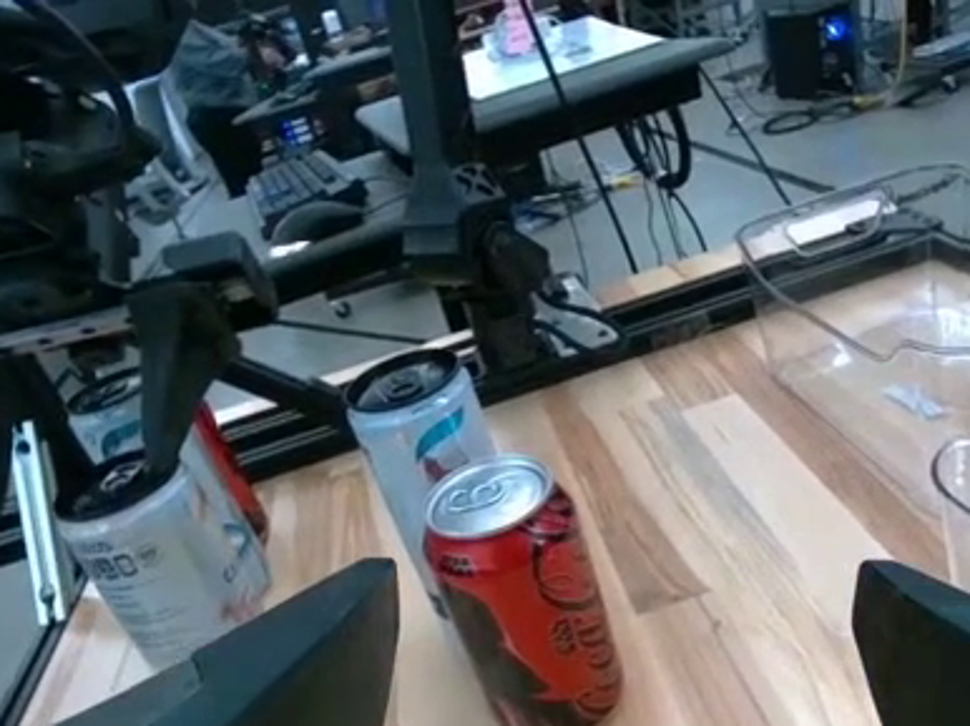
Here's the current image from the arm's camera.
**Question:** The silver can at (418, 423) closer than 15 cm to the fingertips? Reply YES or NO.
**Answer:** NO.

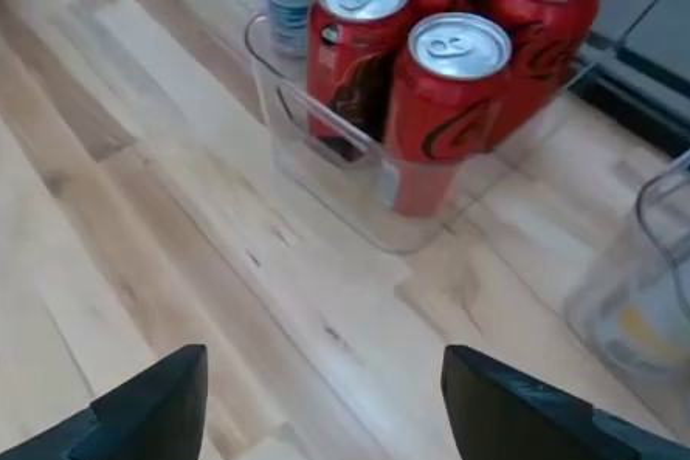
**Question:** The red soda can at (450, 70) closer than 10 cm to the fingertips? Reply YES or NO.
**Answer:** NO.

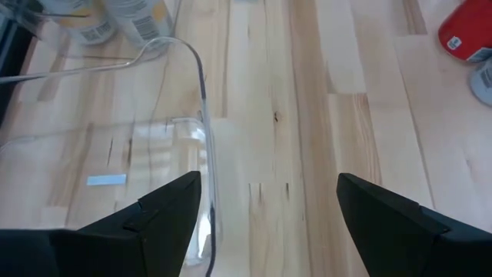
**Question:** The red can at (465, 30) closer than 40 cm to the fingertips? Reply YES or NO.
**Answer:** YES.

